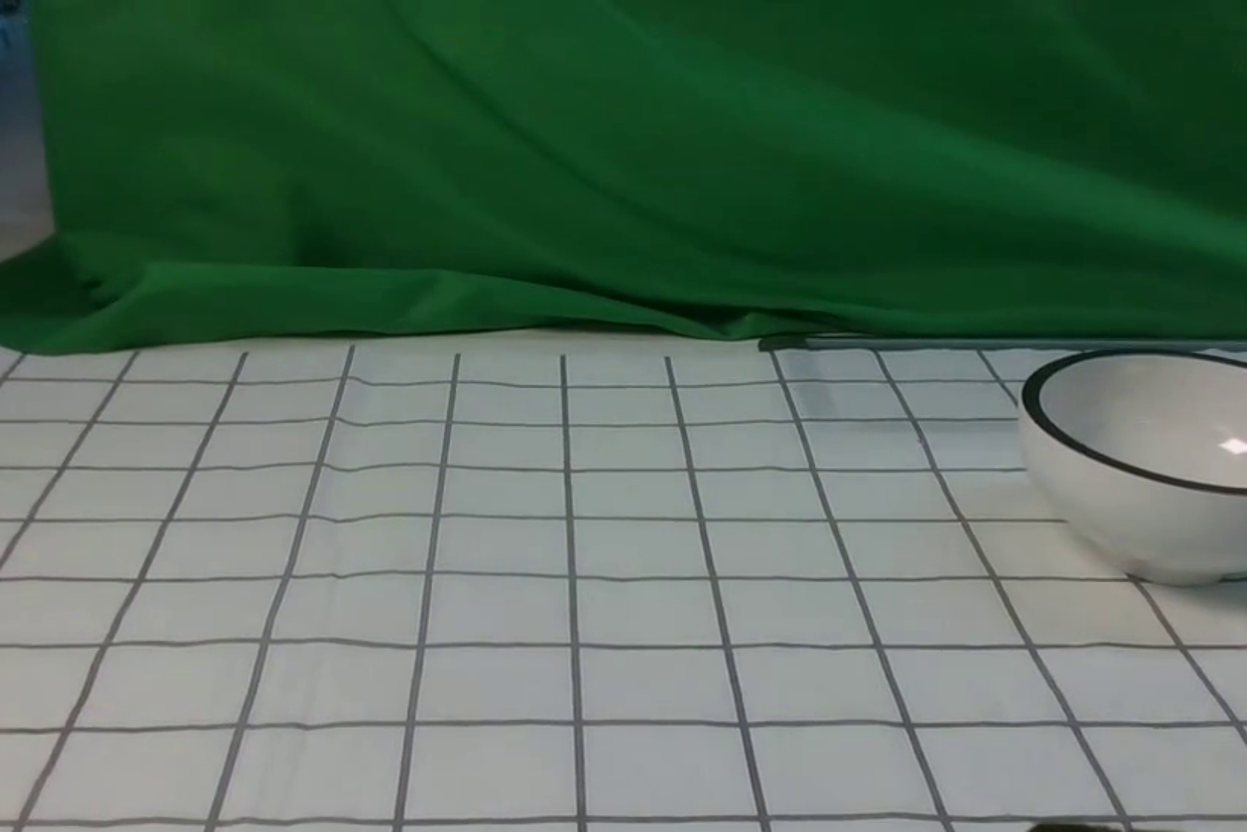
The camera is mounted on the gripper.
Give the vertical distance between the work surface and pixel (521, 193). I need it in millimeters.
59
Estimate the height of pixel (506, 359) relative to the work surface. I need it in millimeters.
0
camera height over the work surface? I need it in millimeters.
240
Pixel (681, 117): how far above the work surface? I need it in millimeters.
94
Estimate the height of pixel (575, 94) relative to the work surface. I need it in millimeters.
102
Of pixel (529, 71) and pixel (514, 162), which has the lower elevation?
pixel (514, 162)
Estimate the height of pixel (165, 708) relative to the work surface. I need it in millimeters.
0
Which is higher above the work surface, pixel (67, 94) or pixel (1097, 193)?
pixel (67, 94)
